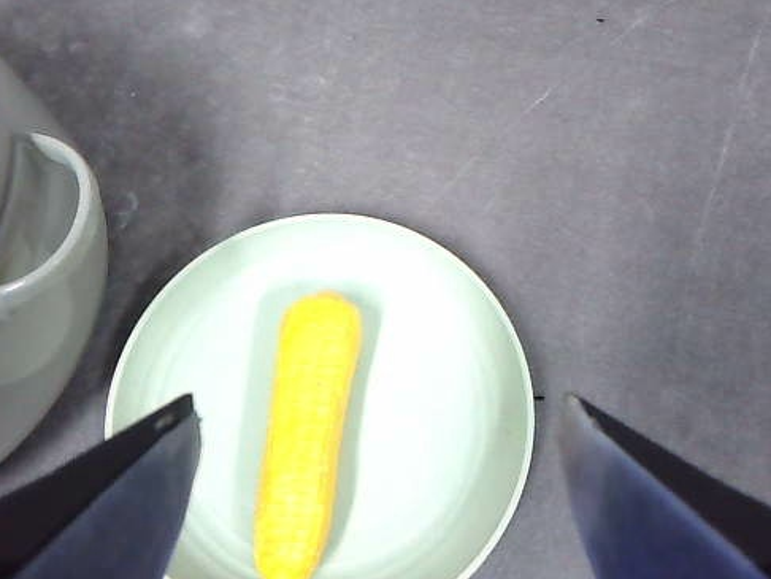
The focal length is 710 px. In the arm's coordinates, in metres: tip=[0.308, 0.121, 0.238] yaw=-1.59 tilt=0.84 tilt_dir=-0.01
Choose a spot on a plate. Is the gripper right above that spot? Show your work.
Plate: pixel (449, 373)
Going straight down, the gripper lands at: (377, 546)
Error right in the picture ≈ 0.035 m
Error up in the picture ≈ 0.082 m
Picture right, in the arm's axes = (cos(yaw), sin(yaw)) = (cos(-1.59), sin(-1.59)) = (-0.019, -1.000)
Picture up, in the arm's axes = (-sin(yaw), cos(yaw)) = (1.000, -0.019)
Move = error right · picture right + error up · picture up = 0.035 · (-0.019, -1.000) + 0.082 · (1.000, -0.019) = (0.081, -0.037) m
Goal = tip + move = (0.308, 0.121) + (0.081, -0.037) = (0.389, 0.084) m
Distance to move = √(0.081² + (-0.037)²) = 0.089 m
Lined up (within 0.02 m)? 0.089 ≥ 0.02, so no
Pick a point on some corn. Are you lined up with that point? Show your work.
Corn: pixel (303, 437)
Going straight down, the gripper lands at: (377, 546)
Error right in the picture ≈ -0.034 m
Error up in the picture ≈ 0.040 m
Picture right, in the arm's axes = (cos(yaw), sin(yaw)) = (cos(-1.59), sin(-1.59)) = (-0.019, -1.000)
Picture up, in the arm's axes = (-sin(yaw), cos(yaw)) = (1.000, -0.019)
Move = error right · picture right + error up · picture up = -0.034 · (-0.019, -1.000) + 0.040 · (1.000, -0.019) = (0.041, 0.033) m
Goal = tip + move = (0.308, 0.121) + (0.041, 0.033) = (0.349, 0.154) m
Distance to move = √(0.041² + 0.033²) = 0.053 m
Lined up (within 0.02 m)? 0.053 ≥ 0.02, so no
